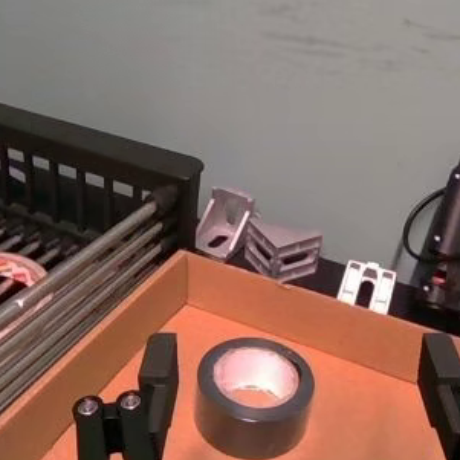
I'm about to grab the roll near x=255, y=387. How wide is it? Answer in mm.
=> About 55 mm, judging by the image.
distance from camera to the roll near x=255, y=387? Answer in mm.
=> 327 mm from the camera.
